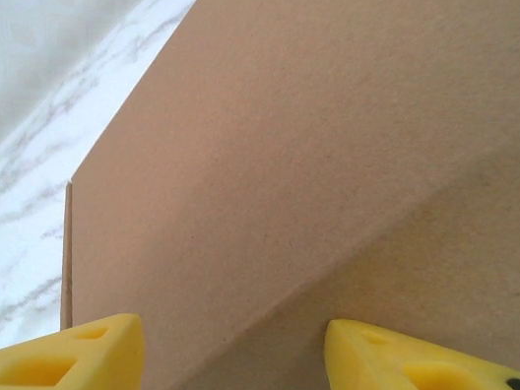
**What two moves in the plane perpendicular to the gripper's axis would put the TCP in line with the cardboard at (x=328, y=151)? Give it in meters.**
It's 0.02 meters to the right and 0.04 meters up in the gripper's frame.

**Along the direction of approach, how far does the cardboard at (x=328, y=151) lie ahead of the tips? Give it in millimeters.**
That'd be 25 millimeters.

